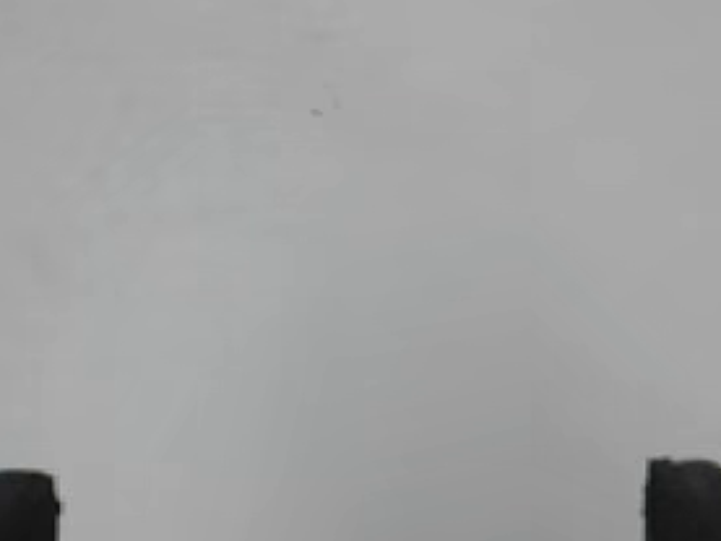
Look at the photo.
- Can you tell how far the surface at (191, 529) is from the camera? A rough figure will do. Don't use digits.
- thirty-seven centimetres
- The surface at (261, 308) vs the surface at (160, 19): is the first one farther from the camera? Write 1 for yes and 0 for no.
- 0
- Of the two, the surface at (438, 404) and the surface at (269, 19), which one is farther back?
- the surface at (269, 19)
- Distance of the surface at (639, 201) from the lens? A rough figure will do. Don't use digits.
- forty-five centimetres
- From this vantage point, how far off is the surface at (113, 27)? A rough figure will do. Don't use digits.
- fifty centimetres
- Distance between the surface at (438, 404) and the surface at (113, 27) please
A rough figure will do. Don't use digits.
- twenty-one centimetres
- What is the distance between the surface at (191, 529) and the surface at (261, 308), measured point to point? A rough figure will do. Don't use digits.
- eight centimetres
